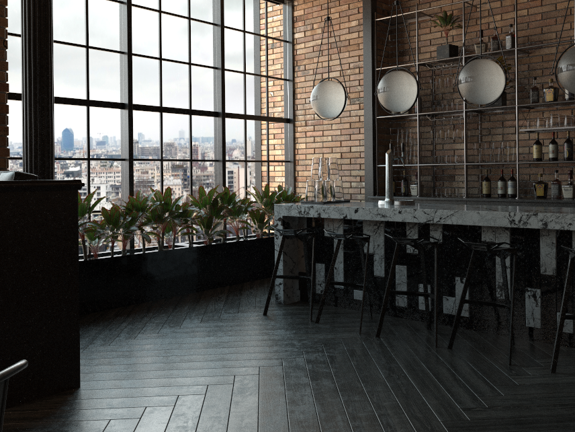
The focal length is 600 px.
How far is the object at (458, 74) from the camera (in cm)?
643.0
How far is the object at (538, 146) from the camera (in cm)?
598.8
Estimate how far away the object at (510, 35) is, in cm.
615.2
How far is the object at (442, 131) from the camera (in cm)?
675.8
